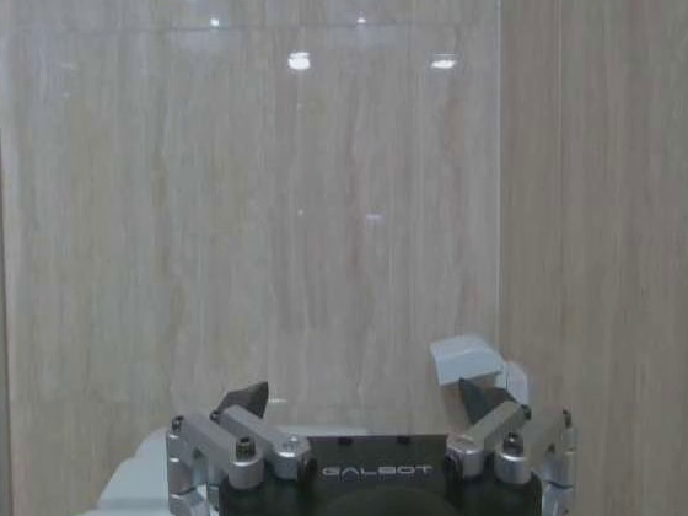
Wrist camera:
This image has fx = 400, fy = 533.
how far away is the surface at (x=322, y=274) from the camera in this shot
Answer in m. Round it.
0.78 metres.
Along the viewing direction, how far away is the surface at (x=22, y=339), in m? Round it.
0.84 metres.
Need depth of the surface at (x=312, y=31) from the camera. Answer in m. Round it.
0.80 metres.
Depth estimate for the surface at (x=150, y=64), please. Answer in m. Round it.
0.83 metres.
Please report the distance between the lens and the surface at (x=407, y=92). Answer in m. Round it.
0.77 metres.
